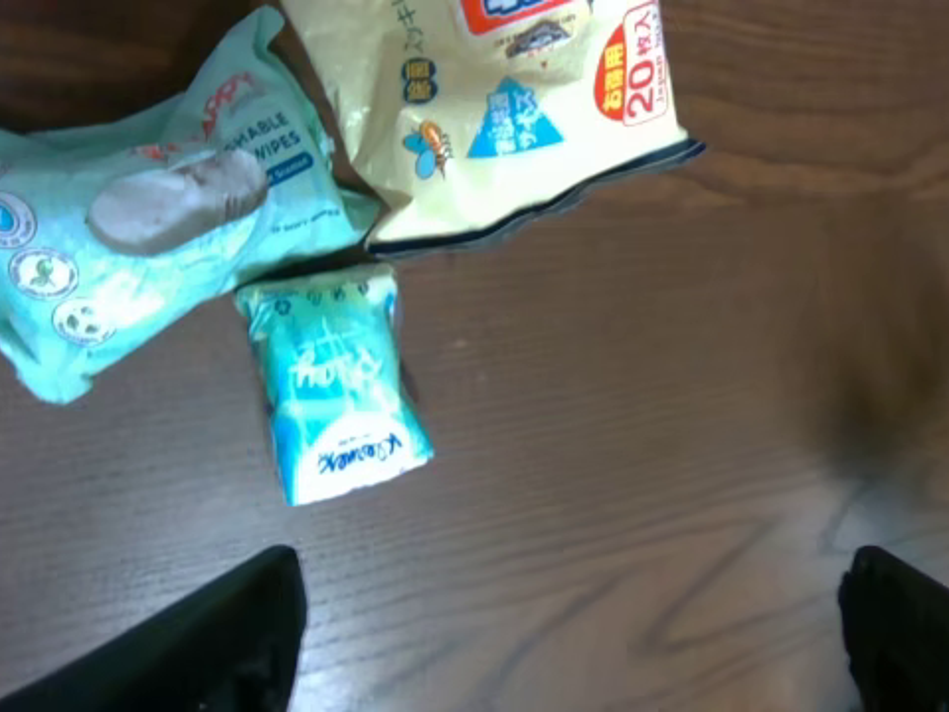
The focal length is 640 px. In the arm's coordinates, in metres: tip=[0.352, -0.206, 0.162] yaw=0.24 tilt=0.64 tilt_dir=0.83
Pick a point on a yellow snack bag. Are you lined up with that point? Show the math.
Yellow snack bag: at (499, 97)
Where the gripper would land, going straight down: (344, 416)
Error right in the picture ≈ 0.044 m
Error up in the picture ≈ 0.101 m
Picture right, in the arm's axes = (cos(yaw), sin(yaw)) = (cos(0.24), sin(0.24)) = (0.971, 0.238)
Picture up, in the arm's axes = (-sin(yaw), cos(yaw)) = (-0.238, 0.971)
Move = error right * picture right + error up * picture up = 0.044 * (0.971, 0.238) + 0.101 * (-0.238, 0.971) = (0.019, 0.109) m
New position = tip + move = (0.352, -0.206) + (0.019, 0.109) = (0.371, -0.097) m
Length of the move = sqrt(0.019^2 + 0.109^2) = 0.111 m
Lined up (within 0.02 m)? 0.111 >= 0.02, so no
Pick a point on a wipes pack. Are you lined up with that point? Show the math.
Wipes pack: at (103, 224)
Where the gripper would land, going straight down: (344, 416)
Error right in the picture ≈ -0.061 m
Error up in the picture ≈ 0.058 m
Picture right, in the arm's axes = (cos(yaw), sin(yaw)) = (cos(0.24), sin(0.24)) = (0.971, 0.238)
Picture up, in the arm's axes = (-sin(yaw), cos(yaw)) = (-0.238, 0.971)
Move = error right * picture right + error up * picture up = -0.061 * (0.971, 0.238) + 0.058 * (-0.238, 0.971) = (-0.073, 0.042) m
New position = tip + move = (0.352, -0.206) + (-0.073, 0.042) = (0.279, -0.164) m
Length of the move = sqrt((-0.073)^2 + 0.042^2) = 0.084 m
Lined up (within 0.02 m)? 0.084 >= 0.02, so no
